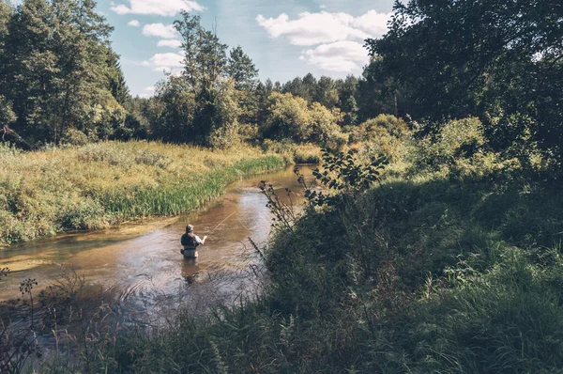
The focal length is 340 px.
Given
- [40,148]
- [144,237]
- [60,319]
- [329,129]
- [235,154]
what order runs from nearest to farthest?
[60,319] → [144,237] → [40,148] → [235,154] → [329,129]

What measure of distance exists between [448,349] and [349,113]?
2150 inches

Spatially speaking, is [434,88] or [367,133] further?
[367,133]

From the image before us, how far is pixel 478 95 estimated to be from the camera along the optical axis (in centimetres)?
878

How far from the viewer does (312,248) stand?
7211 millimetres

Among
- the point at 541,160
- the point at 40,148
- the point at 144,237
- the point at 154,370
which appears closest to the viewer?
the point at 154,370

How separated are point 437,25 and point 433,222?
4.27m

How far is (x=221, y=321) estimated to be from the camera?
4980mm

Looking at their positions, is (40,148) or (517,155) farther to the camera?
(40,148)

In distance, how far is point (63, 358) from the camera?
182 inches

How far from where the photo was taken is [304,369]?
3609mm

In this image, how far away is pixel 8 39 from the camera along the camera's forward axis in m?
27.0

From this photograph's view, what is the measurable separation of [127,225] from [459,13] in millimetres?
12719

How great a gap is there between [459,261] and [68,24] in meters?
31.1

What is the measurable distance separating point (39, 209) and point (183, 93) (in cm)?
2245

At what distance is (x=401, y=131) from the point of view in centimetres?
2894

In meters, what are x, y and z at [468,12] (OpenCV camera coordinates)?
(3.86, -3.59, 7.08)

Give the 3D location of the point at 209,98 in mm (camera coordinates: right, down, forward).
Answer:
(-6855, -8467, 32812)

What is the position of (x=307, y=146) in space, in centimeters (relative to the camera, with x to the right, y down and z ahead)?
(295, -467, 3934)

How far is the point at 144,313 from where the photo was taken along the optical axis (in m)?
6.77

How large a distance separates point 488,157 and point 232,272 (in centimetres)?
782

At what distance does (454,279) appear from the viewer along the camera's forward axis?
468cm

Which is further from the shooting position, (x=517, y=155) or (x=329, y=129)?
(x=329, y=129)
